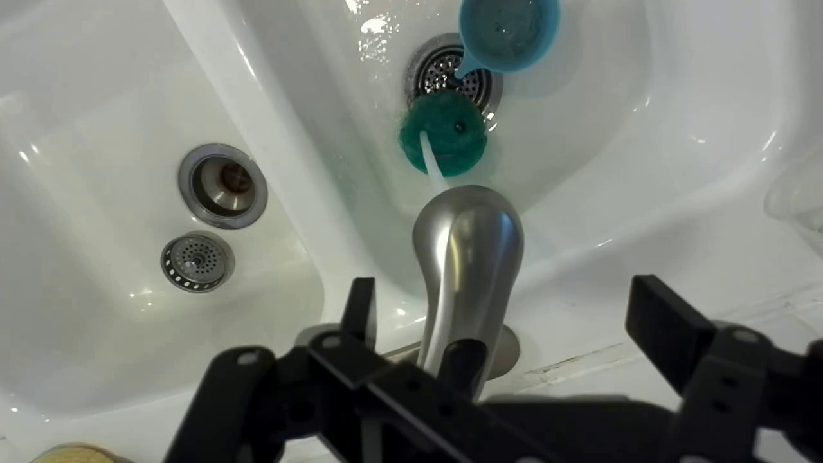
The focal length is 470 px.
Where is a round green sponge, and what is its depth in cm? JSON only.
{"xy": [444, 132], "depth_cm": 53.7}
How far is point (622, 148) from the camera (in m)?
0.530
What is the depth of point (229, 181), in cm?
61.1
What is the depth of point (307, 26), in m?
0.498
